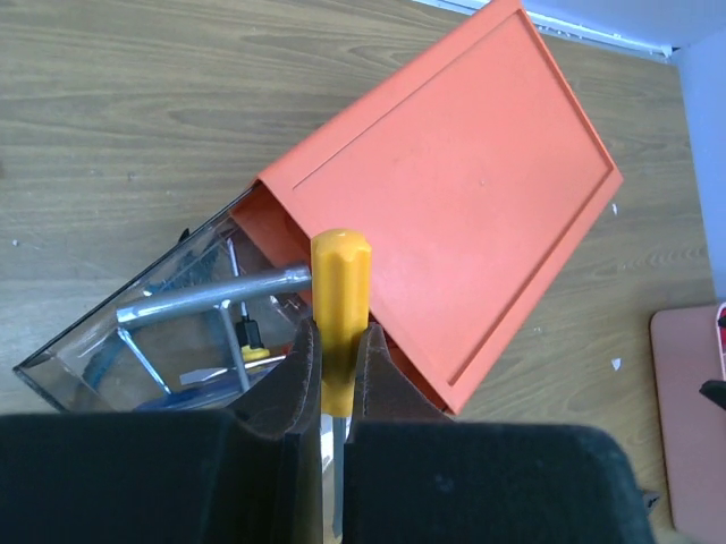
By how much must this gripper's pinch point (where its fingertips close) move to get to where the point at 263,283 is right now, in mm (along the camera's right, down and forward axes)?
(-50, -15, 96)

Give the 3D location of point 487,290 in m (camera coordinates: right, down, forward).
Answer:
(0.072, 0.008, 0.263)

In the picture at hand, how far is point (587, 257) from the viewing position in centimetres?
53.7

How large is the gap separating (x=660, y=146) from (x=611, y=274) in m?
0.238

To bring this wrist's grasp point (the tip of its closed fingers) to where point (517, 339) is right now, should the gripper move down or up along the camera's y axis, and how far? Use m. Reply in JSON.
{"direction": "down", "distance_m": 0.047}

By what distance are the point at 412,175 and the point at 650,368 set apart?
20.12 inches

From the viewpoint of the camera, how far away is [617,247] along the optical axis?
0.569 metres

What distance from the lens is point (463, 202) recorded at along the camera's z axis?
0.260 meters

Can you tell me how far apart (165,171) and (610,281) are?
0.517 meters

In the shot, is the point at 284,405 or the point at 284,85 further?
the point at 284,85

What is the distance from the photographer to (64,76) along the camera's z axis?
297 millimetres

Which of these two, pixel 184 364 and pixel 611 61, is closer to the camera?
pixel 184 364

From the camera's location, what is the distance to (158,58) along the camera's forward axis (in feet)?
1.070

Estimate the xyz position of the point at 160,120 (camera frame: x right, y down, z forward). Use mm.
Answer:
(-151, -115, 323)

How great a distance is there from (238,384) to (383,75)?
1.066ft

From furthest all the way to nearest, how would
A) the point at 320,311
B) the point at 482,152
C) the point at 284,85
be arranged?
1. the point at 284,85
2. the point at 482,152
3. the point at 320,311

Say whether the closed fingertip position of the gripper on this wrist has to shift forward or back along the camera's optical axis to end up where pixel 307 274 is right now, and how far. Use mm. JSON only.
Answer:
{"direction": "forward", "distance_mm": 103}

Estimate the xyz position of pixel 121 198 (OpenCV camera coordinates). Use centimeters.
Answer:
(-16.9, -5.5, 30.6)

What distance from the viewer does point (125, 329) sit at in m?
0.226

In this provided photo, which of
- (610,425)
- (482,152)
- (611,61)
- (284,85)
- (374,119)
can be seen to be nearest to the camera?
(374,119)

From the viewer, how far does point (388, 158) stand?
0.238 meters

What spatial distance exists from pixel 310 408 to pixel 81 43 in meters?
0.345

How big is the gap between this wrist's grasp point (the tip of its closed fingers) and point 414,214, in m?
0.112

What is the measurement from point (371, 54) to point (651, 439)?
0.571 m

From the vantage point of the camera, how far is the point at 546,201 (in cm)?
29.6

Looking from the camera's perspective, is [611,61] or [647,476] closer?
[647,476]

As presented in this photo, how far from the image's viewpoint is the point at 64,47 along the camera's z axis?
0.978ft
